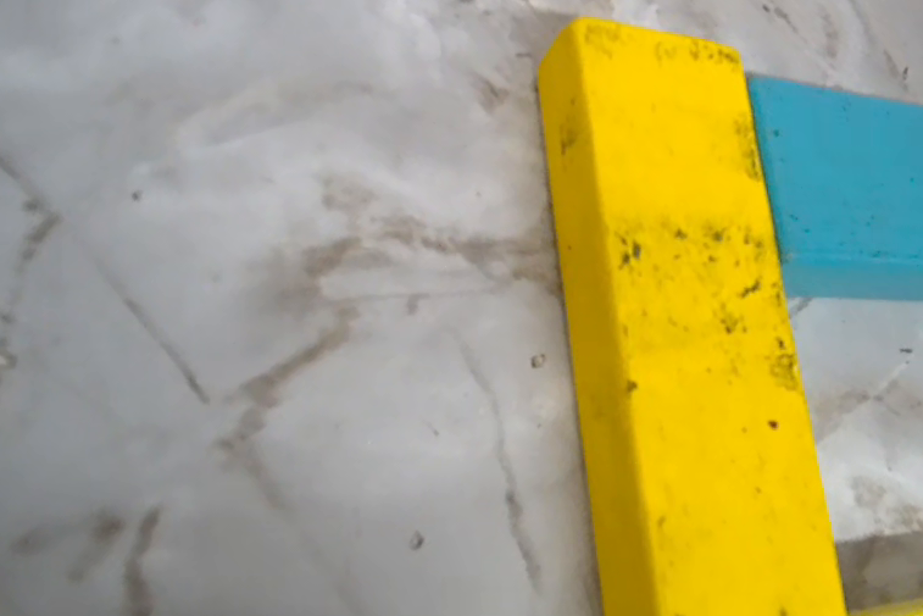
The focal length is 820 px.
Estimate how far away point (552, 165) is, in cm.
12.0
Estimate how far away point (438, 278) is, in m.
0.11
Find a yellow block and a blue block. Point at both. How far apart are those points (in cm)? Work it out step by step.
Yellow block: at (700, 450), depth ≈ 10.5 cm
Blue block: at (919, 201), depth ≈ 13.7 cm
Difference in the image plane ≈ 5.5 cm
Depth difference = 13.7 − 10.5 = 3.2 cm
Distance = √(difference in the image plane² + depth difference²) = √(5.5² + 3.2²) = 6.4 cm
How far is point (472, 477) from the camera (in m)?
0.11
